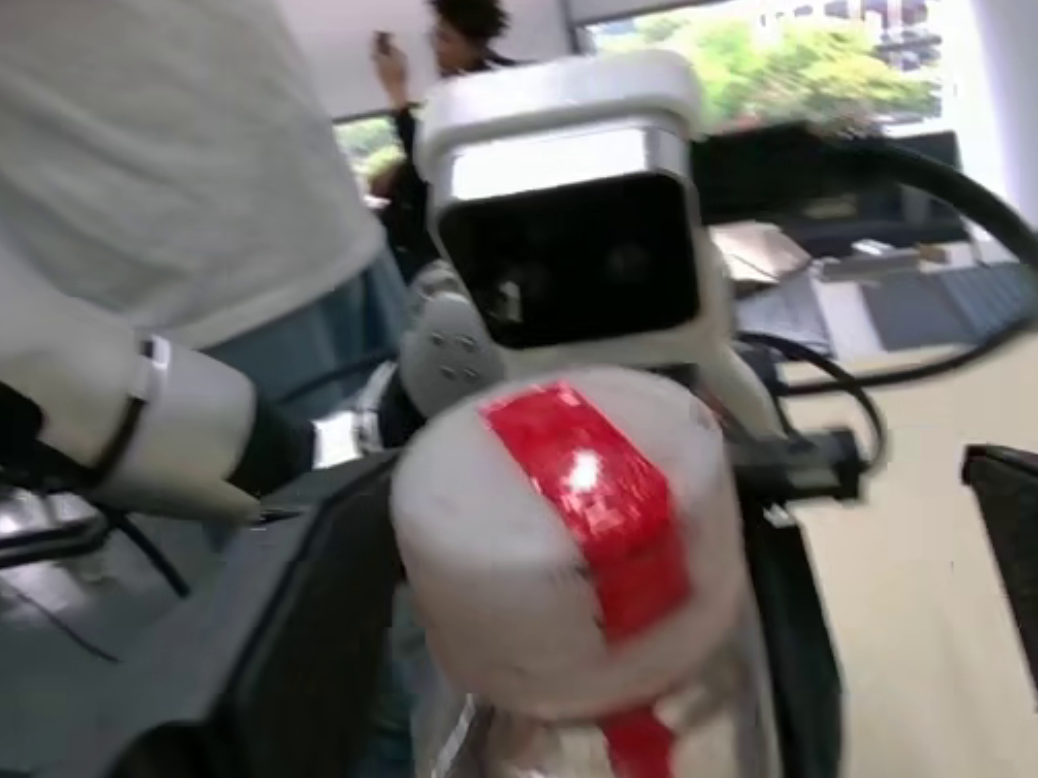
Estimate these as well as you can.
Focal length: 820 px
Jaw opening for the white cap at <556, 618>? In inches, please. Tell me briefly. I'd say 1.5 inches.
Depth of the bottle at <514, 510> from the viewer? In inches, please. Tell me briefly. 3.3 inches or so.
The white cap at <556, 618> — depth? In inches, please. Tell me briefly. 3.2 inches from the camera.
